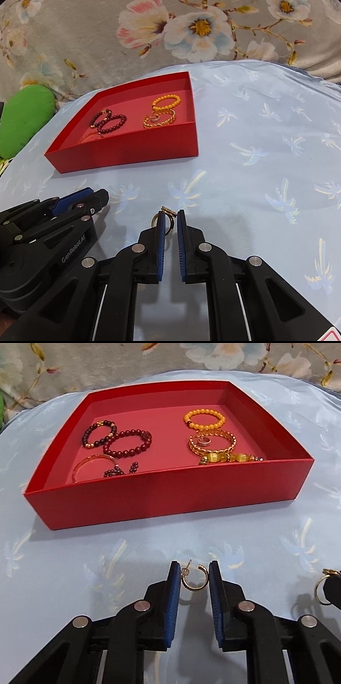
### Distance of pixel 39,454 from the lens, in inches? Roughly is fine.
Pixel 39,454 sits 10 inches from the camera.

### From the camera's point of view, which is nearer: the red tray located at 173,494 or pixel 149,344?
For the red tray located at 173,494 versus pixel 149,344, closer to the camera is the red tray located at 173,494.

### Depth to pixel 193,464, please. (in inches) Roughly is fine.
The depth of pixel 193,464 is 8 inches.

